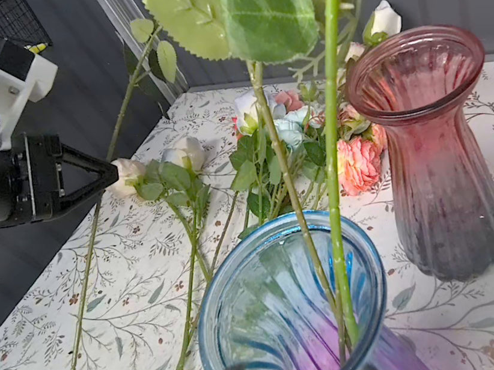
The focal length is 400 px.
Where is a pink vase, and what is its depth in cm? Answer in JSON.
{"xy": [411, 83], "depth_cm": 33.0}
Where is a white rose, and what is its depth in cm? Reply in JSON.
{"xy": [131, 170], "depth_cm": 70.8}
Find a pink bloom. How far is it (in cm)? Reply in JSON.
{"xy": [359, 155], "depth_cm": 50.3}
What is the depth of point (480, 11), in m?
0.591
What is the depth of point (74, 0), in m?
0.790
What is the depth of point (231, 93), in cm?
84.6
